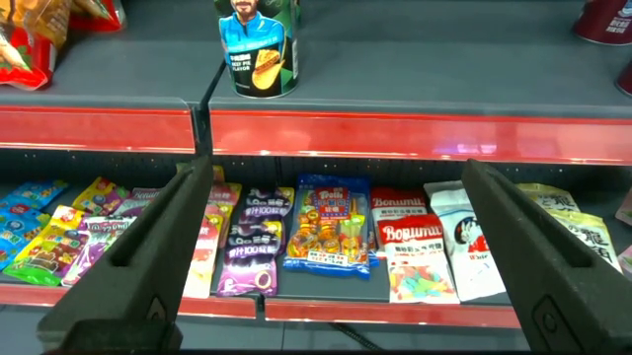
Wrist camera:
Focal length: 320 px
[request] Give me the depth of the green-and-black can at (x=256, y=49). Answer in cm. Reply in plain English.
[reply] The camera is separated from the green-and-black can at (x=256, y=49) by 26.2 centimetres.
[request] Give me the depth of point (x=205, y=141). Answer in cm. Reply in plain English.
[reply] The camera sees point (x=205, y=141) at a depth of 30.4 centimetres.
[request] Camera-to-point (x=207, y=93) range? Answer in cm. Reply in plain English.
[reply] The camera sees point (x=207, y=93) at a depth of 30.7 centimetres.
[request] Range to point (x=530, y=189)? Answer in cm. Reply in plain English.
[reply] Point (x=530, y=189) appears at a camera distance of 72.7 centimetres.
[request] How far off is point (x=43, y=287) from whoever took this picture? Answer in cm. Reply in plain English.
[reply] Measured from the camera, point (x=43, y=287) is 63.6 centimetres away.
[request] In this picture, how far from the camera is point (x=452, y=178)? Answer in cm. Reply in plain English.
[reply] The camera's distance to point (x=452, y=178) comes out to 74.3 centimetres.
